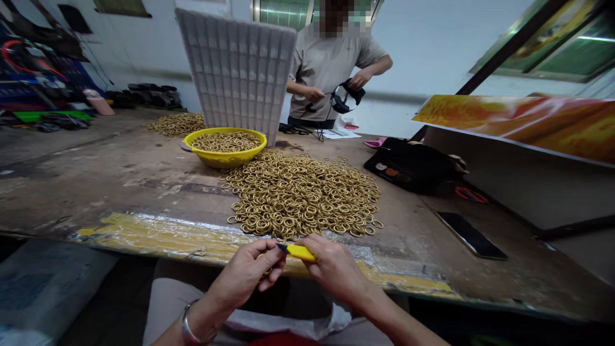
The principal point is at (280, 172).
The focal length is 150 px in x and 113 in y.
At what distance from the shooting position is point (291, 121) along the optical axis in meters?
1.19

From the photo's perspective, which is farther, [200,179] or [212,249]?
[200,179]

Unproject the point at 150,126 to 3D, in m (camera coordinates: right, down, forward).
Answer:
(-0.798, -0.371, 0.917)

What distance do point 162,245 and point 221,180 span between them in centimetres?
28.2

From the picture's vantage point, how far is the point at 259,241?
255 mm

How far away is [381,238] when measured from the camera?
405 millimetres

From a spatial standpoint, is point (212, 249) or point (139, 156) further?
point (139, 156)

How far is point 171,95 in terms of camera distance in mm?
1988

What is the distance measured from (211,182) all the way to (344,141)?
2.911 ft

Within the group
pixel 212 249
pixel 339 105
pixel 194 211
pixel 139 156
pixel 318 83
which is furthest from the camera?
pixel 318 83

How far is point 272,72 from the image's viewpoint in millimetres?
541

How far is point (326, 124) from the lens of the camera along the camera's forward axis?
1.23m

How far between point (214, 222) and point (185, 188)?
200mm

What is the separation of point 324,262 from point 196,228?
31.8 centimetres

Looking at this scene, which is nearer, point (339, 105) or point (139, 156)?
point (139, 156)

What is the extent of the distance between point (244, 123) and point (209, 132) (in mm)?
173

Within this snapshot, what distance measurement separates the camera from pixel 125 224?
1.229 ft

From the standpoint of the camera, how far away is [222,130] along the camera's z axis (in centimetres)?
72.3

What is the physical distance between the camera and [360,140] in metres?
1.06

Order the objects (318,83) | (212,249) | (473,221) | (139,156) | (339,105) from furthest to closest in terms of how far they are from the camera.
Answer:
(318,83), (339,105), (139,156), (473,221), (212,249)

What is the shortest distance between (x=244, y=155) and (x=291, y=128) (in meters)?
0.61

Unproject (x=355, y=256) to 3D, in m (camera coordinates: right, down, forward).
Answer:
(0.180, 0.266, 0.353)

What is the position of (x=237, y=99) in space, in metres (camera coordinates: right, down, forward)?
(-0.178, -0.406, 0.628)
